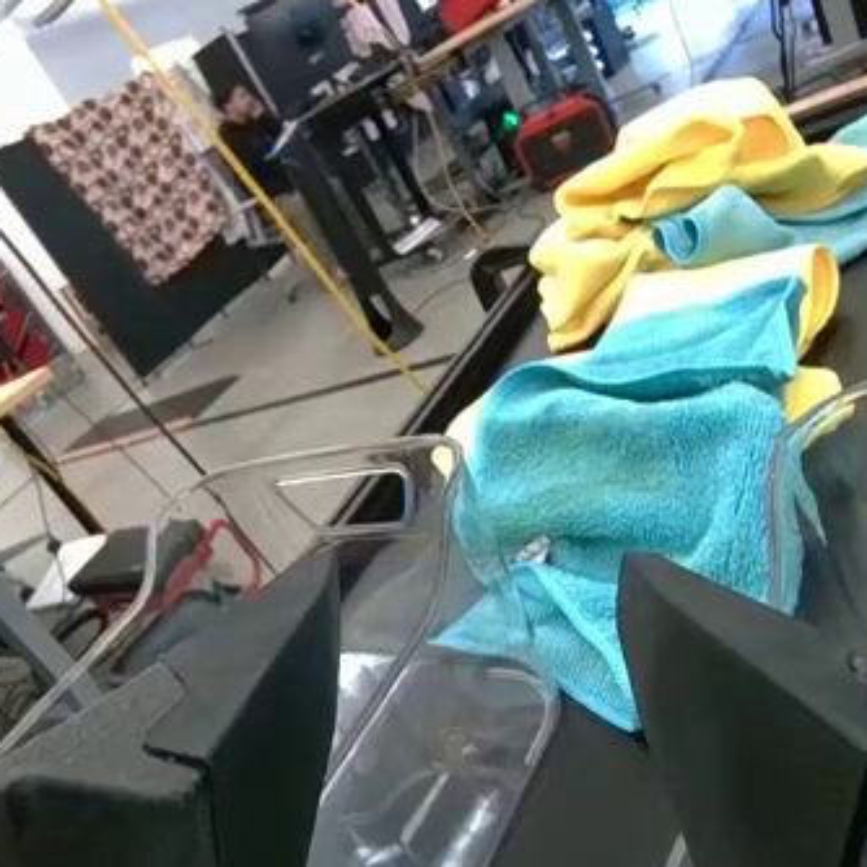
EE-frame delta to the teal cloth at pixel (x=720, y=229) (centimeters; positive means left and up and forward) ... -16.1, 1.5, 38.2
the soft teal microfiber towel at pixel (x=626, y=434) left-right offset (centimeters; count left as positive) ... -7.7
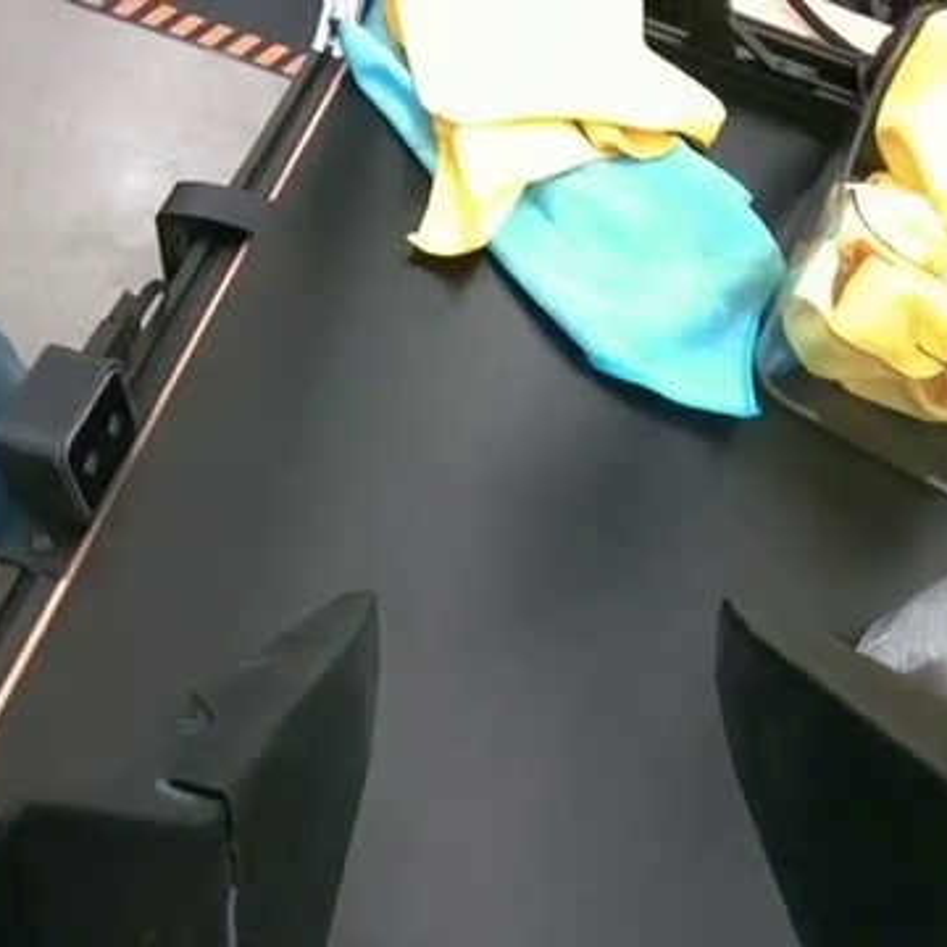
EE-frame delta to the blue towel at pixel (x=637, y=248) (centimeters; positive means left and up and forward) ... -7.4, 1.1, 36.8
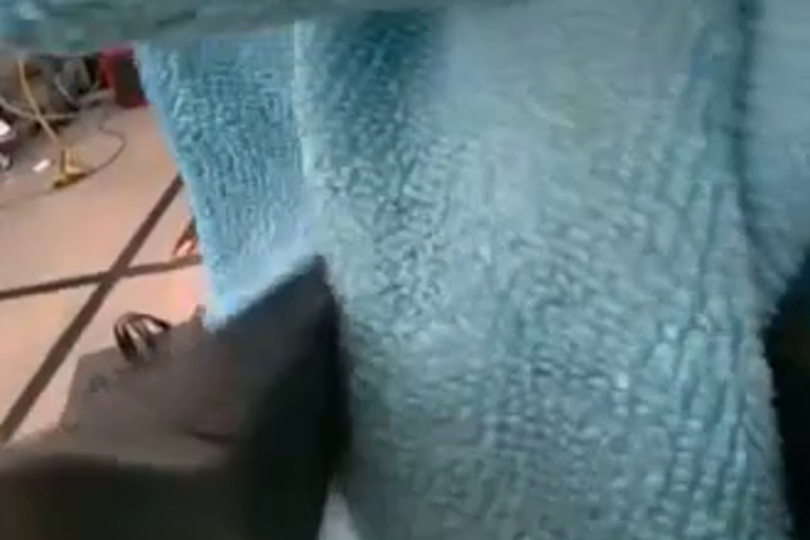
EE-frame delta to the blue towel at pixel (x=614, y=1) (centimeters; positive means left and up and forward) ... -0.8, 4.2, -1.6
